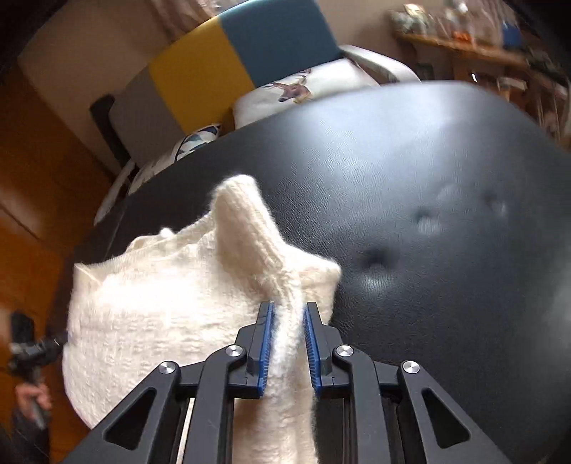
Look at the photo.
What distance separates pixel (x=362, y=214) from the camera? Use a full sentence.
The camera sees pixel (x=362, y=214) at a depth of 8.0 inches.
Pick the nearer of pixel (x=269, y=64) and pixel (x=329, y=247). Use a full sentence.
Comparing pixel (x=269, y=64) and pixel (x=329, y=247), the smaller distance from the camera belongs to pixel (x=329, y=247).
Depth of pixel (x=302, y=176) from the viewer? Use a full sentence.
The estimated depth of pixel (x=302, y=176) from the camera is 10.4 inches.
